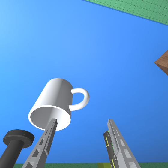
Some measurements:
Find the real distance, not the image one, between point (3, 105) and point (55, 63). [meters] Number only.
=> 0.187
Is the distance from the camera to point (132, 72) smaller than the distance from the camera to the mug @ (57, 99)? True or false?
=> false
How far away from the viewer does point (87, 58) sit? [meters] Number only.
=> 0.169
I need the actual distance from point (57, 152) to the mug @ (57, 99), not the on-screen one. [meters] Number only.
=> 0.395
Is point (57, 152) out past 0.2 m from the camera? True or false?
=> true
Out of point (115, 28) and point (165, 77), which is closer in?
=> point (115, 28)
If I drew a straight line from point (132, 72) to point (115, 28), how long would it be? [meters] Number only.
=> 0.101
Is point (3, 105) more in the foreground than point (55, 63)? True or false?
=> false
